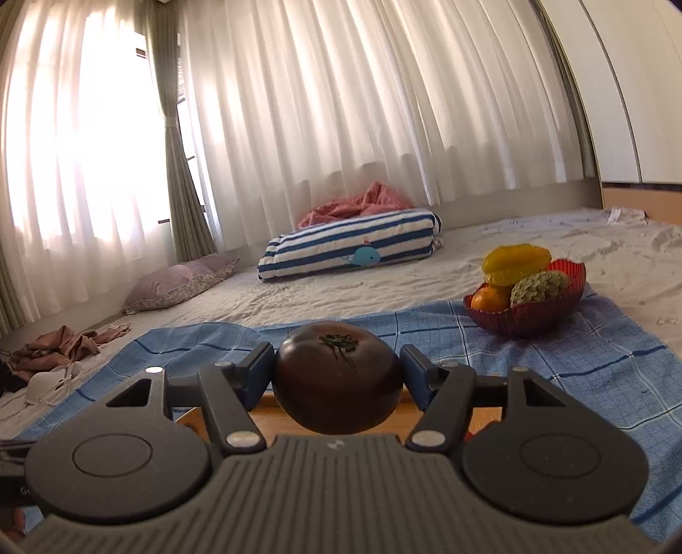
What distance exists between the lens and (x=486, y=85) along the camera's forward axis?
4.280ft

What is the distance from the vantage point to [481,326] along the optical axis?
473 millimetres

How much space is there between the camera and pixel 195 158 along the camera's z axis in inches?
70.84

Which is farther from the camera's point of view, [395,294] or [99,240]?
[99,240]

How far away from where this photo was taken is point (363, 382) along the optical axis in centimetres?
11.5

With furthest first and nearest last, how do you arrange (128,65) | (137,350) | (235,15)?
(235,15), (128,65), (137,350)

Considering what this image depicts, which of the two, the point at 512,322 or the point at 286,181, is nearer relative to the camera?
the point at 512,322

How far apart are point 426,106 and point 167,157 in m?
1.501

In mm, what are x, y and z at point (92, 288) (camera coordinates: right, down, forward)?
(-1135, 80, 1159)

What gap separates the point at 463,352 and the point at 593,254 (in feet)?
1.746

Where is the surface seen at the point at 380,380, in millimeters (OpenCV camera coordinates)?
(16, 42, 116)

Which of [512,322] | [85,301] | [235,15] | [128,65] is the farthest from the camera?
[235,15]

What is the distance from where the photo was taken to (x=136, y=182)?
4.866 ft

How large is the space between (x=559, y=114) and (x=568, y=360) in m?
1.572

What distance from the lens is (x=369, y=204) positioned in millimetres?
1489

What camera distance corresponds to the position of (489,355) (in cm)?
40.0

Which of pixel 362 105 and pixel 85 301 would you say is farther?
pixel 362 105

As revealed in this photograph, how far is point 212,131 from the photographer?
1732mm

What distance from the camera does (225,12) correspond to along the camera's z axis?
151.4 centimetres

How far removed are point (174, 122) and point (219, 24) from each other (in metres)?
0.766

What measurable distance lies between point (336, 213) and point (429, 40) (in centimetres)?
110.5

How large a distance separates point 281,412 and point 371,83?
1628 mm

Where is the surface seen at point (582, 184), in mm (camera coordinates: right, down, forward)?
(1302, -461, 1273)
